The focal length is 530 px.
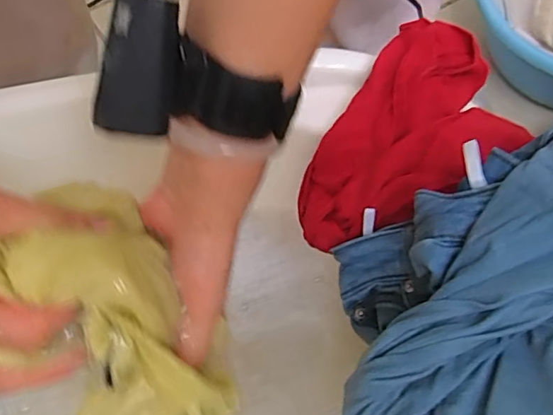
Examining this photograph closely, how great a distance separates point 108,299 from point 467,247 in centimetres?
18.1

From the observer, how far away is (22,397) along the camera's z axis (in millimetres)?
471

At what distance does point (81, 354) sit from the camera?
0.296 m

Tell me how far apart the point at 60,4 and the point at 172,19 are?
0.404 meters

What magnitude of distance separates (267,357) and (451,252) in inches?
9.79

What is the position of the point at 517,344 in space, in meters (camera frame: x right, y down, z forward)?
(0.123, 0.069, 0.249)

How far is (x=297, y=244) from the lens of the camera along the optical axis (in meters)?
0.511

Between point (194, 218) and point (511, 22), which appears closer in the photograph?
point (194, 218)

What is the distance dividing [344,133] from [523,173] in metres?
0.169

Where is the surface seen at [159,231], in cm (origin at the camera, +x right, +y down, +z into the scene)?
(-6.7, 1.5, 33.4)

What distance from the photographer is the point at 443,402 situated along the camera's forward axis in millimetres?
249

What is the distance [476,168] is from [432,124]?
0.081 m

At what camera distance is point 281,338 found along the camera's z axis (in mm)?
482

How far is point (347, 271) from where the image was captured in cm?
38.1

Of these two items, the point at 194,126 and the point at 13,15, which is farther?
the point at 13,15

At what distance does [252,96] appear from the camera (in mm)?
277

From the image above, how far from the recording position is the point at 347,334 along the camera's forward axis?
1.553ft

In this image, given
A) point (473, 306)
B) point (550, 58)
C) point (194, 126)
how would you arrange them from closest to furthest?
point (473, 306), point (194, 126), point (550, 58)

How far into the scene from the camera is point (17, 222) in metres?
0.275

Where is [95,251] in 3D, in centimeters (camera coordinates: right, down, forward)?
(-8.4, 2.1, 27.0)

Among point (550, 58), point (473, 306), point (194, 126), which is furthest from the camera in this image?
point (550, 58)

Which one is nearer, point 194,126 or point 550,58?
point 194,126

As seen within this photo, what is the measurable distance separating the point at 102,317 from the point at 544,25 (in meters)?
0.542
